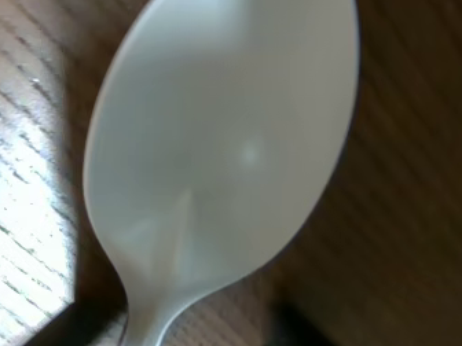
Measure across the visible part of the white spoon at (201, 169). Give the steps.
Physical size: about 3.9 cm
Opposite edges: (92, 115), (302, 220)
Size in pixels = sqrt((302 - 92)^2 + (220 - 115)^2) = 235 px
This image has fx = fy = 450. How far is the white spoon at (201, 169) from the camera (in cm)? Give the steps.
Depth = focal length * physical size / size in pixels = 450 * 3.9 / 235 = 7.5 cm
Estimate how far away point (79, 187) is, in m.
0.083
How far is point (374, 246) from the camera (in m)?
0.088
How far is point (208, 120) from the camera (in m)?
0.070
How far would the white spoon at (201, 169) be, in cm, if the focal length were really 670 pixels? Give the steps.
Depth = focal length * physical size / size in pixels = 670 * 3.9 / 235 = 11.1 cm
